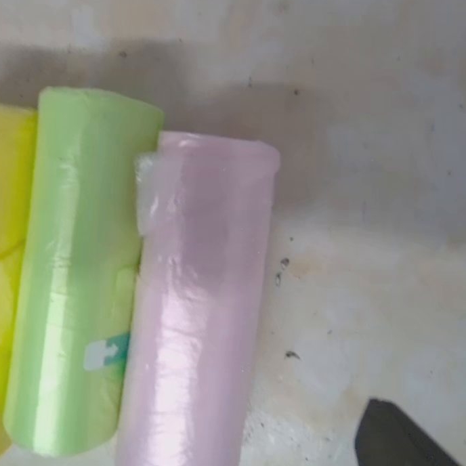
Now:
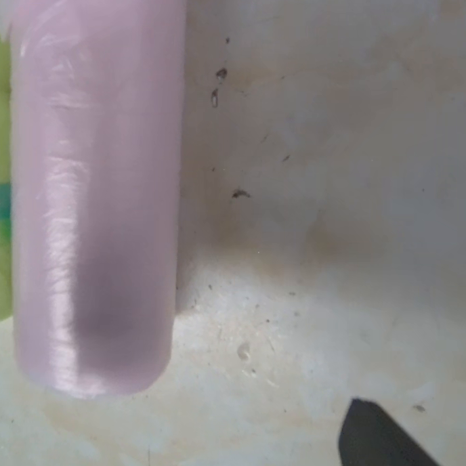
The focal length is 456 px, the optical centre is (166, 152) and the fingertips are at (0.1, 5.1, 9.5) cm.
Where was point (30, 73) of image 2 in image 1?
[164, 271]
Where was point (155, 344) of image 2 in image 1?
out of view
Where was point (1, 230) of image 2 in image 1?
[117, 371]
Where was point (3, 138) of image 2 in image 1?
[129, 303]
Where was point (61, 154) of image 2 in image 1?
[182, 331]
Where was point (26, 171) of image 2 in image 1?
[150, 337]
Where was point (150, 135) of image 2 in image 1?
[243, 323]
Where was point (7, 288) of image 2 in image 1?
[115, 416]
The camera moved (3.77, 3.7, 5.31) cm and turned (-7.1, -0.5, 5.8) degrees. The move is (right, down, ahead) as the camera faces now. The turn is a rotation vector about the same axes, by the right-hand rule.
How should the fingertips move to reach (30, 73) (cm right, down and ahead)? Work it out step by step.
Same point in image 1: (164, 271)
Lens distortion: small
With the camera's turn undone = (164, 271) rotated by (7.1, 0.5, -5.8) degrees = (177, 212)
Shift in x = 177 - 30 = 147 px
Pixels from centre = 177 - 166 = 11 px
Depth = (focal length × move right - pixels from centre × move ahead) / shift = (456 × 3.77 - 11 × 5.31) / 147 = (1719.12 - 58.41) / 147 = 1660.71 / 147 = 11.3 cm
Right of the camera ≈ -3.4 cm
Down from the camera ≈ -1.8 cm
Offset = (right, down, depth) - fingertips = (-3.4, -1.8, 11.3) - (0.1, 5.1, 9.5) = (-3.5, -6.9, 1.8) cm
Between the fingers? no
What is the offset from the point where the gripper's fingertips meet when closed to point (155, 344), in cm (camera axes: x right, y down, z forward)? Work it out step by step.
Same point in image 1: out of view, so can't triangulate
Estimated depth ≈ 12.6 cm
Right of the camera ≈ -0.3 cm
Down from the camera ≈ 4.9 cm
Offset = (right, down, depth) - fingertips = (-0.3, 4.9, 12.6) - (0.1, 5.1, 9.5) = (-0.4, -0.2, 3.1) cm
Between the fingers? no
